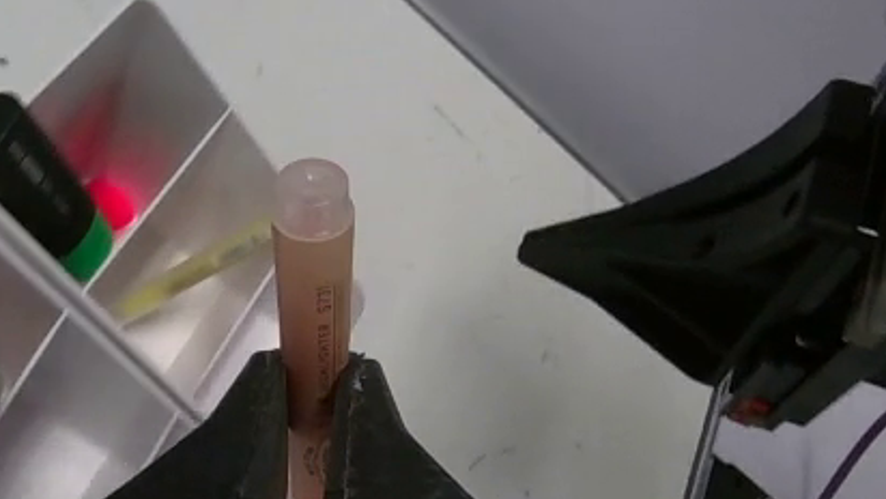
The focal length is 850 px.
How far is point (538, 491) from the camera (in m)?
0.470
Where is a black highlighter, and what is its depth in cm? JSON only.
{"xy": [33, 177], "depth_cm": 25.0}
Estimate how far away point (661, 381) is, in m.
0.549
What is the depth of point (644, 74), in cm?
57.9
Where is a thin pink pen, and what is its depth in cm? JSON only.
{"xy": [315, 241], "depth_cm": 12.1}
